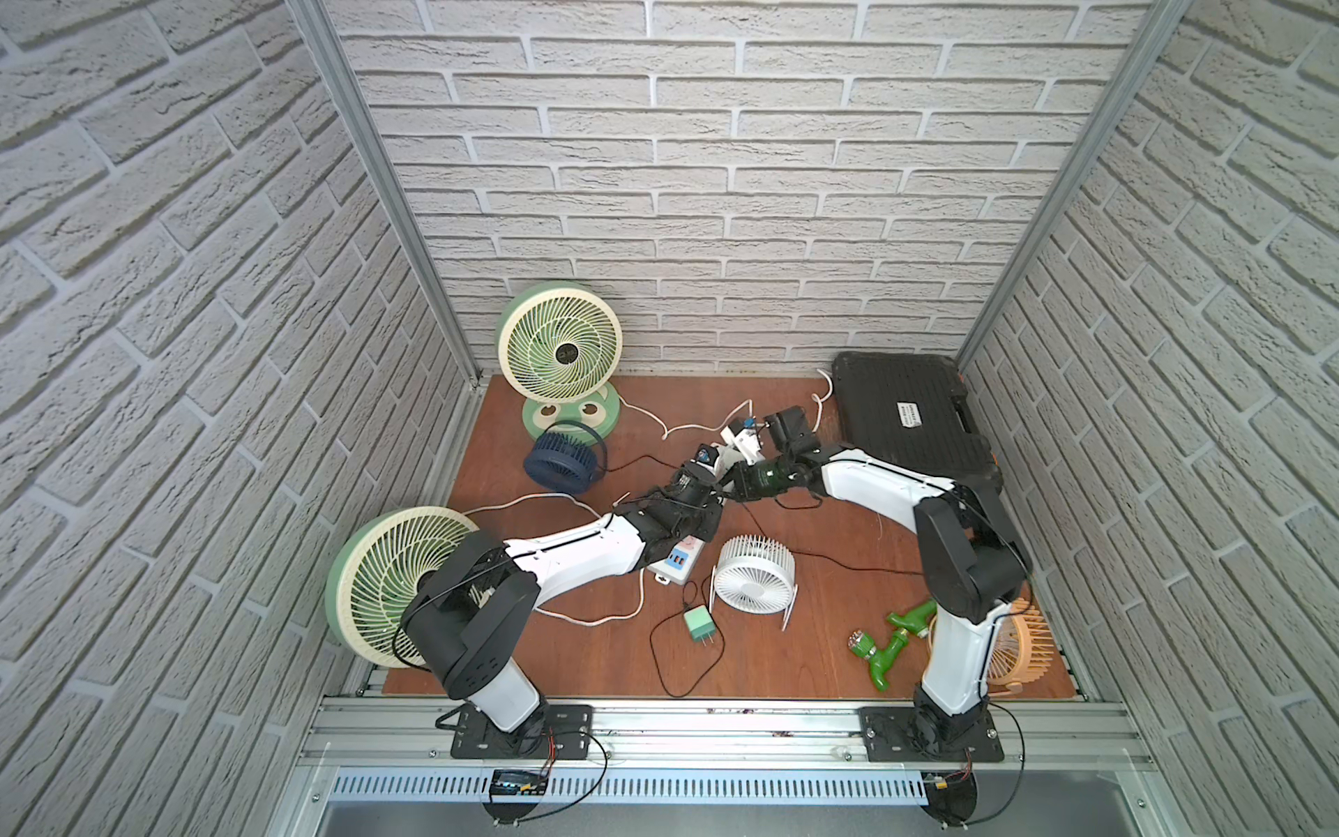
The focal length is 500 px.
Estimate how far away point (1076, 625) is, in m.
0.882
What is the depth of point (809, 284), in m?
1.075
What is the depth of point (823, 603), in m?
0.886
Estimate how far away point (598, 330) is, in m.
0.950
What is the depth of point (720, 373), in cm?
125.8
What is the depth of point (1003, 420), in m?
1.081
